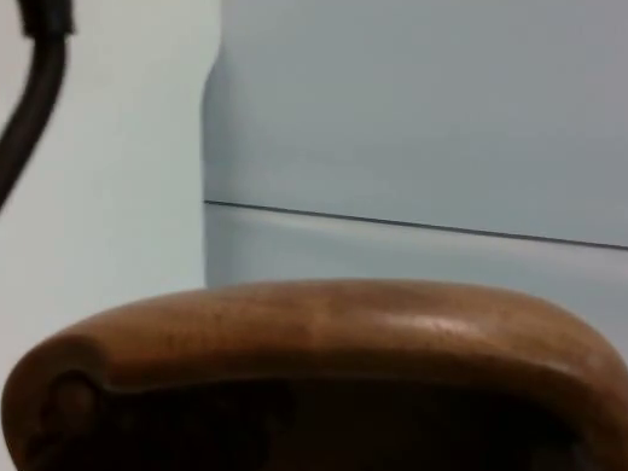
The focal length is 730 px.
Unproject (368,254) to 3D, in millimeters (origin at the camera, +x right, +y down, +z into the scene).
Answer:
(42, 14, 556)

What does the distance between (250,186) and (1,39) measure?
237mm

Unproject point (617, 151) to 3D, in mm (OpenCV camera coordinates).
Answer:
(188, -52, 465)

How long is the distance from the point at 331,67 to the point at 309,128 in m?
0.049

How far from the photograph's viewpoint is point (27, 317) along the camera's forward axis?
17.44 inches

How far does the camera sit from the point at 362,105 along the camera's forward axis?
53.4cm

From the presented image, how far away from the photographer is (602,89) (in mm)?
460

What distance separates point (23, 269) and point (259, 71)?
0.781 feet

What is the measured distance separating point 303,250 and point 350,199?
60 millimetres

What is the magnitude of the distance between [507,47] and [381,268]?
17.9 cm

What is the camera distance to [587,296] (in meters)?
0.492

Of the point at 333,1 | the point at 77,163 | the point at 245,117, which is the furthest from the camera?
the point at 245,117

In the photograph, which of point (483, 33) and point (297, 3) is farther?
point (297, 3)

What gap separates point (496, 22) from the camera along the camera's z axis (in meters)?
0.478

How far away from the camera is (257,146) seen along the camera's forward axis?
586 millimetres

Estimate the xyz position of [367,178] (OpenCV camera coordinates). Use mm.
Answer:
(40, -43, 545)

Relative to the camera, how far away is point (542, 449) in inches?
3.84

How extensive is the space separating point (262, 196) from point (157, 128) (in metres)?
0.106

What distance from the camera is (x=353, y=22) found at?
524 mm

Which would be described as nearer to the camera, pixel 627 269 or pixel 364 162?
pixel 627 269

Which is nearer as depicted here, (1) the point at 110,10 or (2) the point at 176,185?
(1) the point at 110,10

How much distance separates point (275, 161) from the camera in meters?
0.581

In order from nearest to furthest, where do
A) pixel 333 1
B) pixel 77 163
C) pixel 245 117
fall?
pixel 77 163 < pixel 333 1 < pixel 245 117
